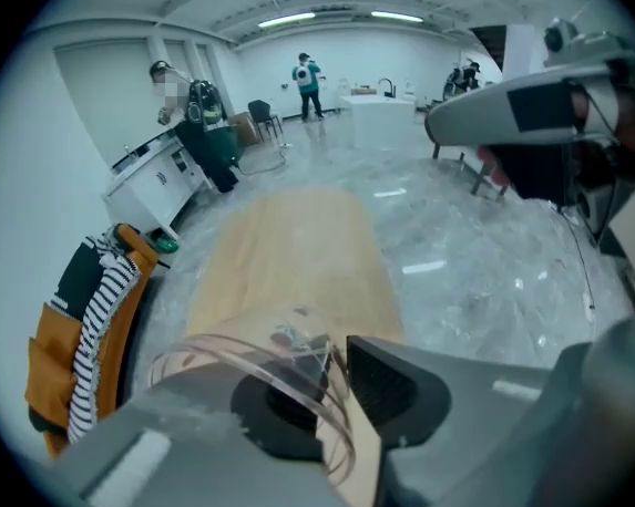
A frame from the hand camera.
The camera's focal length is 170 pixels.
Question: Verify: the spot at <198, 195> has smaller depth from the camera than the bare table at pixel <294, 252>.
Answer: nope

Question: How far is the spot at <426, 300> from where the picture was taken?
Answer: 0.69 m

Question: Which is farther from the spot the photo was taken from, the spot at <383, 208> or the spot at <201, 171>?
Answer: the spot at <201, 171>

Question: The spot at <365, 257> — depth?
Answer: 0.38 m

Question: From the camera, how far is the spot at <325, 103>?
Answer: 3.70 m

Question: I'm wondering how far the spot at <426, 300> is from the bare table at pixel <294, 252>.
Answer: 0.68 m

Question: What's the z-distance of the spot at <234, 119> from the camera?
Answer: 2.49 m

